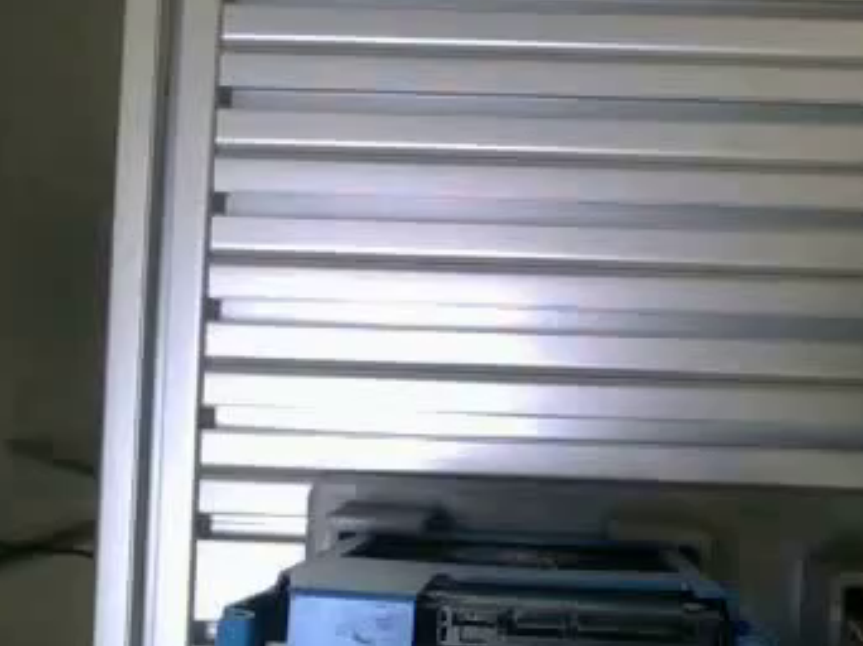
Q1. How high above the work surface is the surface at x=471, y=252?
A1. 0.0 centimetres.

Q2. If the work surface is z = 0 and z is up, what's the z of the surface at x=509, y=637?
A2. 15.7 centimetres.

